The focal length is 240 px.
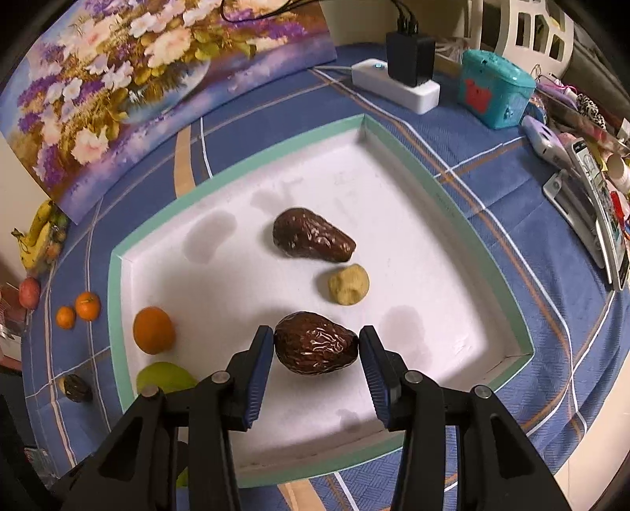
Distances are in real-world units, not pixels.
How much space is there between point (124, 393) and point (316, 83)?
42.8 centimetres

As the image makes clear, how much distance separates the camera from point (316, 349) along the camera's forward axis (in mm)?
113

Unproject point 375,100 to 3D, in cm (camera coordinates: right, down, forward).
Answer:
(7.5, -20.7, 23.3)

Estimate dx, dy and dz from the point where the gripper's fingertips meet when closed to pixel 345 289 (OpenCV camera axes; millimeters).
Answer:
(17, -26, 9)

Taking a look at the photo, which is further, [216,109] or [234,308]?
[216,109]

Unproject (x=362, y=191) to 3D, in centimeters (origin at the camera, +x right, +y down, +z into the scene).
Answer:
(3.9, -6.3, 18.4)

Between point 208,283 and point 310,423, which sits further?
point 208,283

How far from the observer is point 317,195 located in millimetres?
191

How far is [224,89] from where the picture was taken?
0.278 metres

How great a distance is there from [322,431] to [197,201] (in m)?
0.212

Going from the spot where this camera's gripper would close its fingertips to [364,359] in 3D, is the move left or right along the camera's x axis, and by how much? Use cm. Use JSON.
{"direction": "right", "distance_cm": 2.3}

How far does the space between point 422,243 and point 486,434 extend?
0.447 ft

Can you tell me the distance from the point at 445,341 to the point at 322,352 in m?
0.083

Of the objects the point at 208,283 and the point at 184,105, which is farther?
the point at 184,105

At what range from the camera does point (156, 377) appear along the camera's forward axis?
12.7 centimetres

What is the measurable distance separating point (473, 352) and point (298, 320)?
116 mm

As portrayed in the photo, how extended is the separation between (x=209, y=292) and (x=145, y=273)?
93 mm

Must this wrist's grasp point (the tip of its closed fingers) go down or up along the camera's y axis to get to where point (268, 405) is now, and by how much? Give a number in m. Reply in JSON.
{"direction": "down", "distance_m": 0.054}

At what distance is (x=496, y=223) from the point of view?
153mm

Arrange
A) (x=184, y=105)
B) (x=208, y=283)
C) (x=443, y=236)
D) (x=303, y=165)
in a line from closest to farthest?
(x=443, y=236) < (x=208, y=283) < (x=303, y=165) < (x=184, y=105)

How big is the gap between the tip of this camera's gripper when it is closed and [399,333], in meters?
0.055

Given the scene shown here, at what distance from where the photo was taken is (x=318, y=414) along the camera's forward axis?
0.438 feet

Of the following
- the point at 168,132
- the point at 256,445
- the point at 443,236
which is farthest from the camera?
the point at 168,132

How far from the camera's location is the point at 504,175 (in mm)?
165

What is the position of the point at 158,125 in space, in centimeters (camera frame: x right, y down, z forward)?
(-24.7, -22.9, 27.3)

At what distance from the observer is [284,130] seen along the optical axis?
23.2 centimetres

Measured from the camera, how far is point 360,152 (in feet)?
0.656
